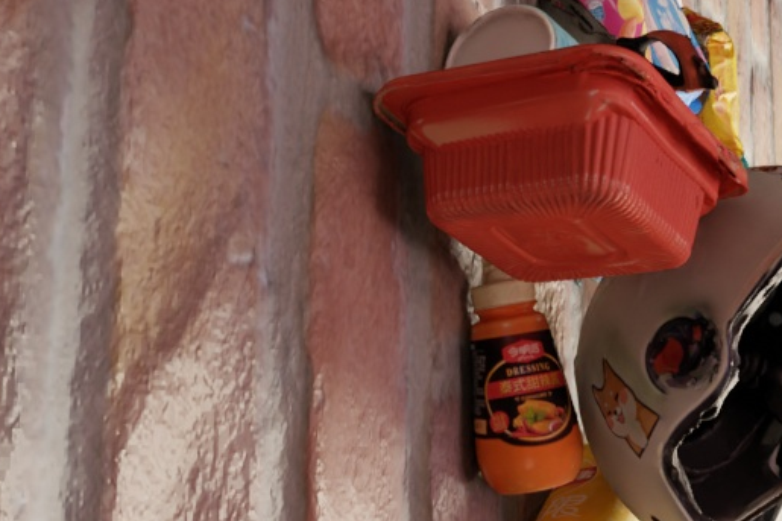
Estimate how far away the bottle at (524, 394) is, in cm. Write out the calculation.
Edge pixels: (487, 266), (556, 488)
True span ≈ 14.4 cm
Span in the image = √((556 − 487)² + (488 − 266)²) = 232 px
Focal length ≈ 1390 px
Distance = focal length × true span ÷ span in the image = 1390 × 14.4 ÷ 232 = 86.3 cm
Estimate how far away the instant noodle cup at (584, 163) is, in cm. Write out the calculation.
Edge pixels: (420, 165), (741, 165)
True span ≈ 17.8 cm
Span in the image = 741 − 420 = 321 px
Distance = focal length × true span ÷ span in the image = 1390 × 17.8 ÷ 321 = 77.1 cm
